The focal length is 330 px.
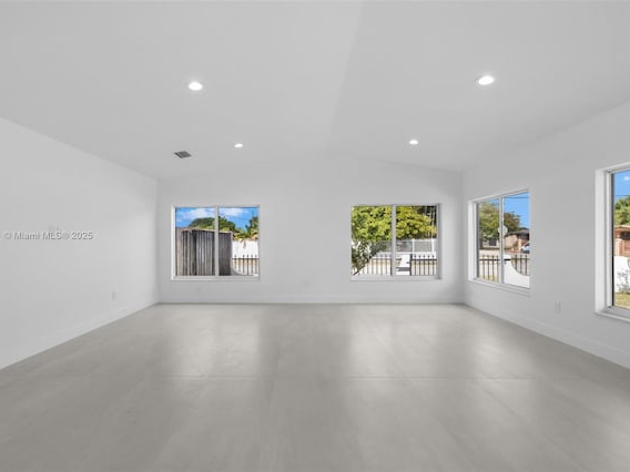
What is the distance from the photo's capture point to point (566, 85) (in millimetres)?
3211

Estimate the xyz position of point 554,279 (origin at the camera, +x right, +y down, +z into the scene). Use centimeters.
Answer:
(305, 56, 433)

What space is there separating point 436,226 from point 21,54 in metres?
6.55

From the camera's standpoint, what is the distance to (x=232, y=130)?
4.82m

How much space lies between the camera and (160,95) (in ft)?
11.4

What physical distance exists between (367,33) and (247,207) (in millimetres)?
4631

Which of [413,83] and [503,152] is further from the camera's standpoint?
[503,152]

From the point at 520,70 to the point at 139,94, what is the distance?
371 cm

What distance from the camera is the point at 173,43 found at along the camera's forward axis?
2.67 meters

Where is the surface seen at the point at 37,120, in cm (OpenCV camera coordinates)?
(-301, -126, 350)

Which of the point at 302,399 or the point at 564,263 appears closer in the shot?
the point at 302,399

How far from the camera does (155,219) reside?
21.9ft

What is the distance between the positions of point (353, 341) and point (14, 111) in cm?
444

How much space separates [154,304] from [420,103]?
19.3 feet

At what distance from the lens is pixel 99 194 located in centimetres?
492

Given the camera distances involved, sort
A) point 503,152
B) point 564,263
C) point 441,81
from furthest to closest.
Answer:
point 503,152 → point 564,263 → point 441,81

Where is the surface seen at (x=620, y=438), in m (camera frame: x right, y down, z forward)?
(1.94, 1.29, 2.17)

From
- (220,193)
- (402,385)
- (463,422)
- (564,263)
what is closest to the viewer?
(463,422)

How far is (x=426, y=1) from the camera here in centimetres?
242

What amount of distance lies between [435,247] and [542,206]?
8.13ft

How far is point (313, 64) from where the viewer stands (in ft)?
10.8

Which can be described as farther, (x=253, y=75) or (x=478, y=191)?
(x=478, y=191)

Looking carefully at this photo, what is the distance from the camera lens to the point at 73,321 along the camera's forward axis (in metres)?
4.34
